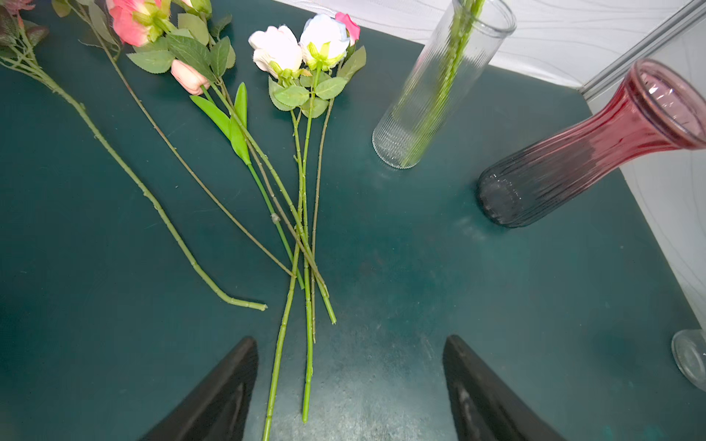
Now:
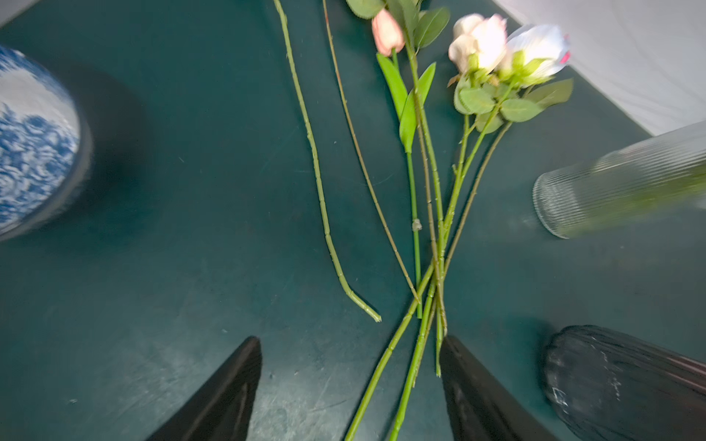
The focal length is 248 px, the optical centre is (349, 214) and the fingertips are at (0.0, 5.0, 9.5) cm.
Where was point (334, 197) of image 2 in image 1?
[191, 231]
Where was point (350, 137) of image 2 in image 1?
[190, 176]
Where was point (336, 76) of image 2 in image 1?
[157, 131]
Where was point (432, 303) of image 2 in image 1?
[309, 271]
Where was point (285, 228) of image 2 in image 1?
[152, 278]
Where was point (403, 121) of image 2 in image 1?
[233, 141]
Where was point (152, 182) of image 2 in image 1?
out of view
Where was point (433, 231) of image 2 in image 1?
[286, 216]
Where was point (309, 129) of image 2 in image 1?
[144, 188]
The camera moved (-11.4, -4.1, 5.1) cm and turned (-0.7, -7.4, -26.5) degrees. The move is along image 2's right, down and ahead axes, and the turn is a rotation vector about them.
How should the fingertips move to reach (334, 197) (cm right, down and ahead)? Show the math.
In image 1: (191, 231)
Lens distortion: small
Corrected for the turn = (191, 231) rotated by (0.7, 7.4, 26.5) degrees = (241, 167)
Parallax in x = 241 - 334 = -93 px
Pixels from centre = 241 - 349 = -108 px
Depth = (focal length * move right - pixels from centre * move ahead) / parallax = (248 * (-11.4) - (-108) * 5.1) / (-93) = (-2827.2 - (-550.8)) / (-93) = -2276.4 / (-93) = 24.5 cm
Right of the camera = (x - centre x) * depth / focal length = (334 - 349) * 24.5 / 248 = -1.5 cm
Down from the camera = (y - centre y) * depth / focal length = (197 - 214) * 24.5 / 248 = -1.7 cm
Offset = (right, down, depth) - fingertips = (-1.5, -1.7, 24.5) - (0.0, 5.0, 9.5) = (-1.5, -6.7, 15.0) cm
Would the fingertips close on that exact spot? no
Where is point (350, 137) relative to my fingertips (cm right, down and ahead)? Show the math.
In image 1: (190, 176)
Lens distortion: small
Corrected for the turn = (190, 176) rotated by (0.7, 7.4, 26.5) degrees = (262, 119)
Parallax in x = 262 - 350 = -88 px
Pixels from centre = 262 - 349 = -87 px
Depth = (focal length * move right - pixels from centre * move ahead) / parallax = (248 * (-11.4) - (-87) * 5.1) / (-88) = (-2827.2 - (-443.7)) / (-88) = -2383.5 / (-88) = 27.1 cm
Right of the camera: about 0.2 cm
Down from the camera: about -7.9 cm
Offset = (right, down, depth) - fingertips = (0.2, -7.9, 27.1) - (0.0, 5.0, 9.5) = (0.2, -12.9, 17.6) cm
Would the fingertips close on that exact spot? no
